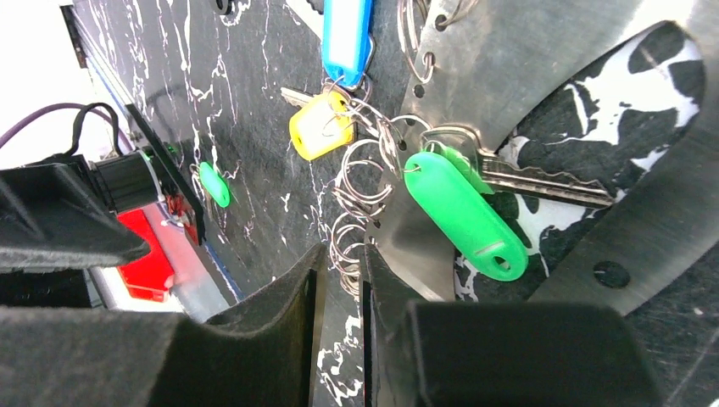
Estimate depth: pixel 638,20. In m, please. Leave out the unit. 0.071
Can you tell how far the green tag at 462,213 is from the camera? In m, please. Leave out the unit. 0.112
I wonder if pixel 94,56 is further away from the camera than pixel 600,206. True or false? True
How far back from the lens is pixel 269,159? In m, please. Leave out the unit. 0.216
Which object has the greater depth, pixel 355,125 or pixel 638,45? pixel 355,125
Estimate how far from the lens pixel 381,331 is. In m, please. Leave out the unit. 0.066
Tell me how far it is between pixel 638,20 and pixel 638,45. In m, please. Leave out the unit. 0.005
